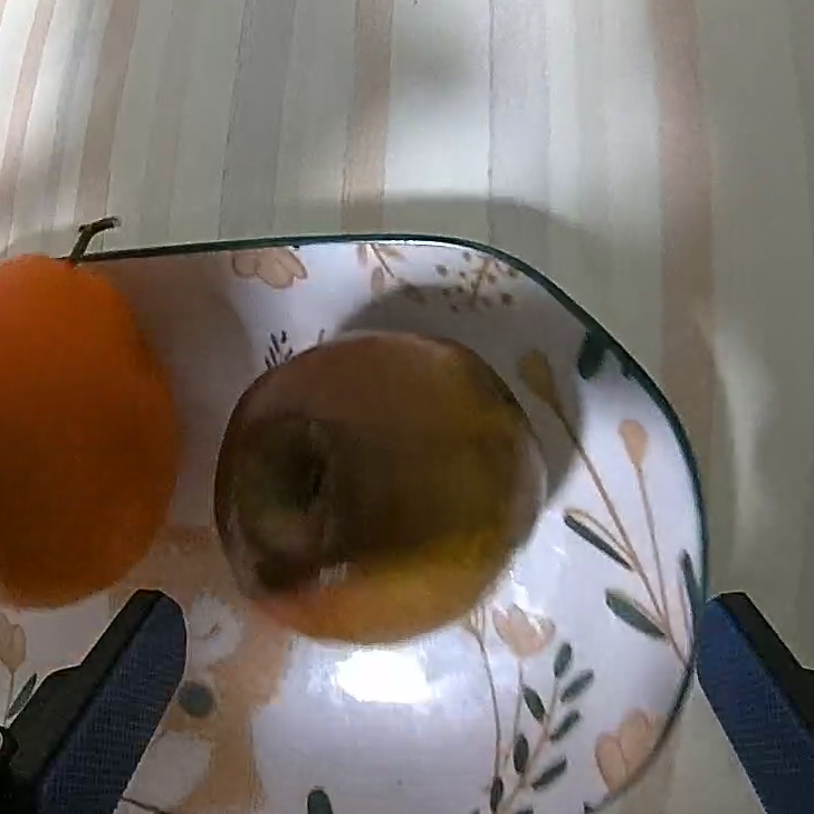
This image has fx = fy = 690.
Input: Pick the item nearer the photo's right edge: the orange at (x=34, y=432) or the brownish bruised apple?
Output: the brownish bruised apple
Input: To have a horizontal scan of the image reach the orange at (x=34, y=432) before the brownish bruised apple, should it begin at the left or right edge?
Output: left
